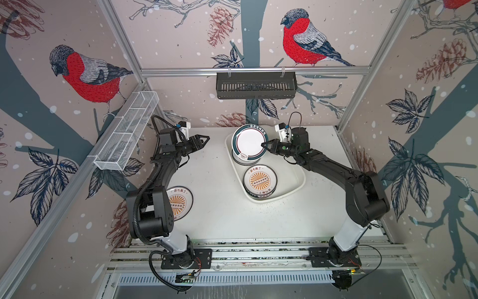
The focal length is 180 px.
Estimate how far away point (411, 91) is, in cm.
71.2
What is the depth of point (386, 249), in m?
0.78
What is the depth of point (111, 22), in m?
0.76
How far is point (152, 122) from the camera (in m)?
0.69
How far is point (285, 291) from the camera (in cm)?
68.4
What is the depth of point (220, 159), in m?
1.08
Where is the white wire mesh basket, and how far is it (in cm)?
(127, 127), 81.2 cm
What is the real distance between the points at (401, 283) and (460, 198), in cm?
41.2
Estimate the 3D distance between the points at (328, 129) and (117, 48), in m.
1.25
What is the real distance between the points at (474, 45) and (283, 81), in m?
0.63
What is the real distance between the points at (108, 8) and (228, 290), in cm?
119.6
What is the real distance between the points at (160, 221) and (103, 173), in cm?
45.7
